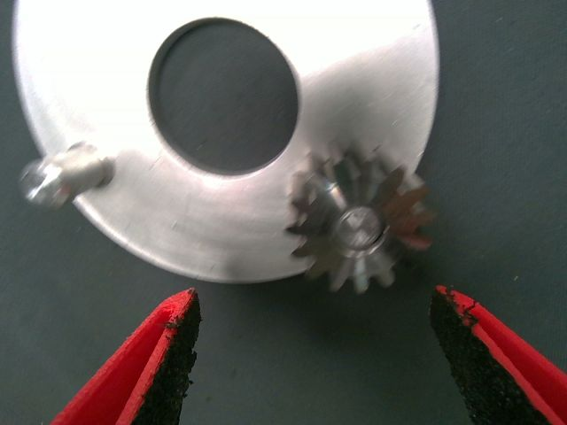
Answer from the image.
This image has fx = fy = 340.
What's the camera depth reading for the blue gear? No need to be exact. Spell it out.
Not in the image.
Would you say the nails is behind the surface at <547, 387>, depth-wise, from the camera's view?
Nails not visible.
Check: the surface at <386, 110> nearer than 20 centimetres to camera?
Yes.
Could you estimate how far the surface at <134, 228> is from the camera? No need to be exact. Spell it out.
Thirteen centimetres.
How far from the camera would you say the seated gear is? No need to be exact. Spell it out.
Nine centimetres.
